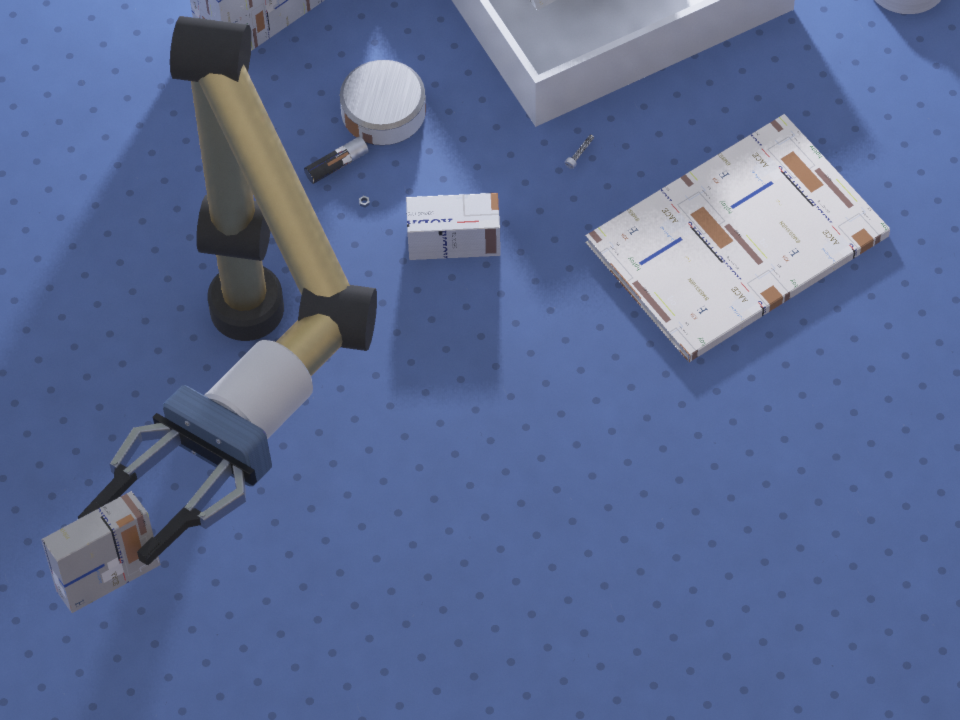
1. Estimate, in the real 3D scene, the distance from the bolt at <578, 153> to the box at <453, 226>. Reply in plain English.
Measured in 3D, the distance from the bolt at <578, 153> to the box at <453, 226> is 0.17 metres.
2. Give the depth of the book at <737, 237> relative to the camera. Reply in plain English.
The book at <737, 237> has a depth from the camera of 3.07 metres.
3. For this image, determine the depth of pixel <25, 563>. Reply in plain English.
The depth of pixel <25, 563> is 2.92 metres.
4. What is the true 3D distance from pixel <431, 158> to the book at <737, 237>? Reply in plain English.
The book at <737, 237> lies at a distance from pixel <431, 158> of about 0.32 metres.
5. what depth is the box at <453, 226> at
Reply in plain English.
Along the camera's viewing axis, the box at <453, 226> is 3.04 metres out.
